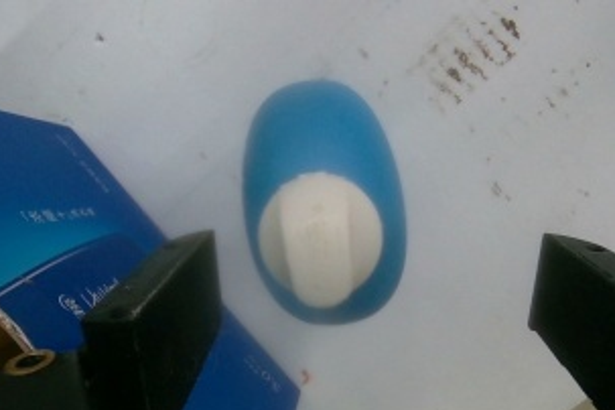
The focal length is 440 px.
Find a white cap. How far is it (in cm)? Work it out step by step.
Location: (319, 228)
Edges: (276, 192), (364, 279)
Apparent size = √((364 - 276)² + (279 - 192)²) = 124 px
Real size ≈ 3.2 cm
Depth = focal length × real size / apparent size = 440 × 3.2 / 124 = 11.4 cm
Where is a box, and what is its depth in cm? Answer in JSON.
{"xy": [27, 216], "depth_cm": 19.5}
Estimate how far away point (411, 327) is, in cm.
31.2
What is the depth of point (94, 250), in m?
0.220
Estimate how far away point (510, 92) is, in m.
0.286
